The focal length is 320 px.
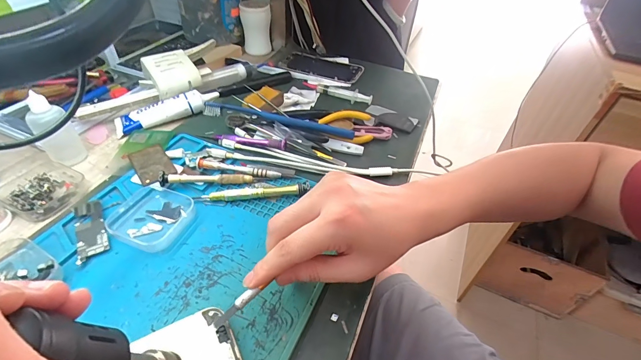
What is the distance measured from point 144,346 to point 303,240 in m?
0.136

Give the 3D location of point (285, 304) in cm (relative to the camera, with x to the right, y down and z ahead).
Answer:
(-2.9, 10.1, 26.2)

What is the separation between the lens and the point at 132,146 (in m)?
0.385

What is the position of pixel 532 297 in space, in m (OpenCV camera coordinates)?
(0.681, 0.375, 1.037)

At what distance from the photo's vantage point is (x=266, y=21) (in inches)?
22.79

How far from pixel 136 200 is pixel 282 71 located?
1.068ft

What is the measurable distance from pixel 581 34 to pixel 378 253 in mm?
955

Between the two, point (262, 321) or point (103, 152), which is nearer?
point (262, 321)

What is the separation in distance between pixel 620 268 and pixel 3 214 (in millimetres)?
1334

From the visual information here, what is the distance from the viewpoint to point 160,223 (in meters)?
0.310

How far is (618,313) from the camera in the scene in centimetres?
97.9

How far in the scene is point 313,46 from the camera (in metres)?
0.606

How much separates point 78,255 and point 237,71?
32.7 cm

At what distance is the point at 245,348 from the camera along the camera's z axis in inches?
9.33

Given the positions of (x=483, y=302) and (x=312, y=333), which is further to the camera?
(x=483, y=302)

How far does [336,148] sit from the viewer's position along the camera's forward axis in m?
0.410

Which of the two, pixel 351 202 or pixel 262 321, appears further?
pixel 262 321

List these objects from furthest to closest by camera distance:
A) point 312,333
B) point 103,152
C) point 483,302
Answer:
point 483,302 → point 103,152 → point 312,333

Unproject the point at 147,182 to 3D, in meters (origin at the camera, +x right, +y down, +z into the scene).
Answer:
(-0.183, 0.003, 0.343)

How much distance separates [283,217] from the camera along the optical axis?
0.238 m

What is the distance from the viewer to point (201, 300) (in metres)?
0.261

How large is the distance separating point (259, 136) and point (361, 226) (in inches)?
9.83

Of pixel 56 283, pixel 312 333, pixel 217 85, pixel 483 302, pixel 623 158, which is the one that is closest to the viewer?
pixel 56 283
